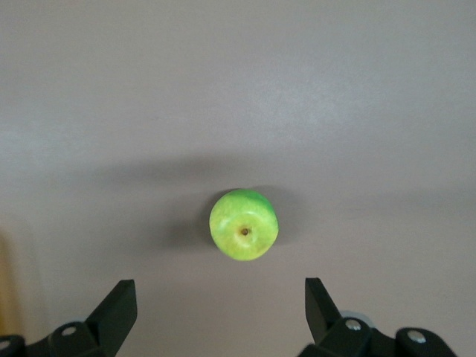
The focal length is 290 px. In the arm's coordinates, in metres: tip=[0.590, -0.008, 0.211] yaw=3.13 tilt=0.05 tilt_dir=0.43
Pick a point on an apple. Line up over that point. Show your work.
Apple: pixel (243, 221)
Where the gripper would land: (235, 214)
Error right in the image ≈ 0.009 m
Error up in the image ≈ -0.008 m
Image right, in the arm's axes = (cos(yaw), sin(yaw)) = (cos(3.13), sin(3.13)) = (-1.000, 0.012)
Image up, in the arm's axes = (-sin(yaw), cos(yaw)) = (-0.012, -1.000)
Move = error right * image right + error up * image up = 0.009 * (-1.000, 0.012) + (-0.008) * (-0.012, -1.000) = (-0.009, 0.008) m
New position = tip + move = (0.590, -0.008) + (-0.009, 0.008) = (0.581, 0.000) m
Length of the move = sqrt((-0.009)^2 + 0.008^2) = 0.012 m
Lined up to begin with (within 0.02 m)? 0.012 < 0.02, so yes
